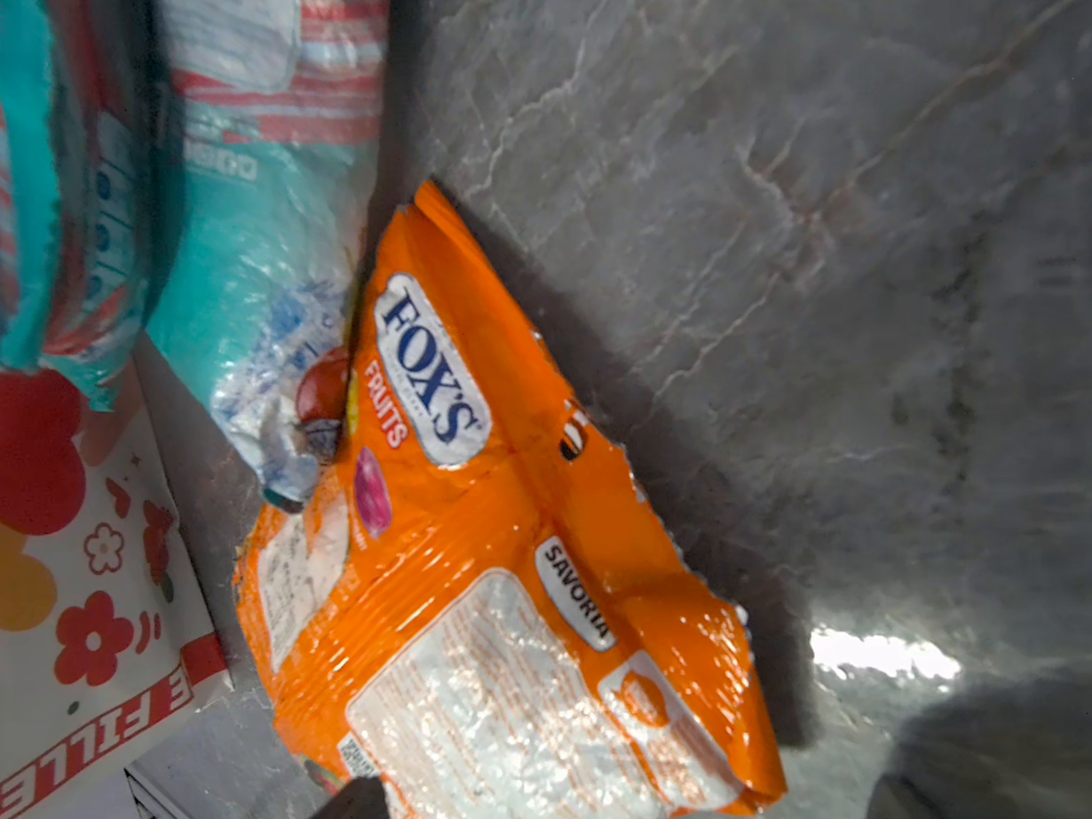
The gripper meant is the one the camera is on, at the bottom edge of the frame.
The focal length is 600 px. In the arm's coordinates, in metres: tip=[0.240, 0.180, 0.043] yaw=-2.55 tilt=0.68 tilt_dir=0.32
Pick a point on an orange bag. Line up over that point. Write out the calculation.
Orange bag: pixel (494, 646)
Where the gripper would land: (666, 757)
Offset right in the image ≈ -0.035 m
Offset up in the image ≈ 0.010 m
Image right, in the arm's axes = (cos(yaw), sin(yaw)) = (cos(-2.55), sin(-2.55)) = (-0.830, -0.558)
Image up, in the arm's axes = (-sin(yaw), cos(yaw)) = (0.558, -0.830)
Move = offset right × image right + offset up × image up = -0.035 × (-0.830, -0.558) + 0.010 × (0.558, -0.830) = (0.035, 0.011) m
Goal = tip + move = (0.240, 0.180) + (0.035, 0.011) = (0.275, 0.191) m
Length of the move = √(0.035² + 0.011²) = 0.037 m
Lined up already (within 0.02 m)? 0.037 ≥ 0.02, so no
